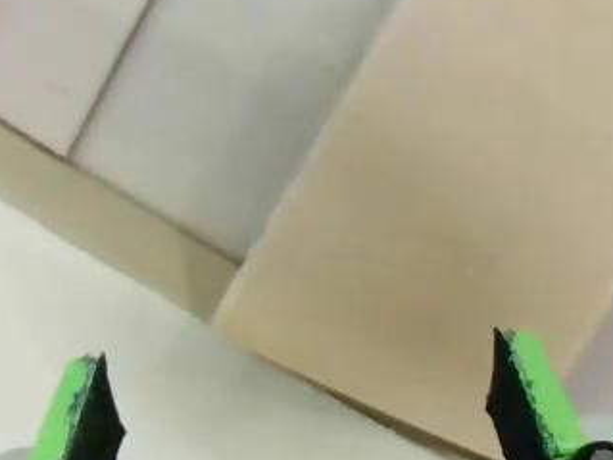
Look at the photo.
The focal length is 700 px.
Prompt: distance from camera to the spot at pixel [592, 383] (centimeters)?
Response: 35.1 cm

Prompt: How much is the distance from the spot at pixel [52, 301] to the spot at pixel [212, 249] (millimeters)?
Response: 111 mm

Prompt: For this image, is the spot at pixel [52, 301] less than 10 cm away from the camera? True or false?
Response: false

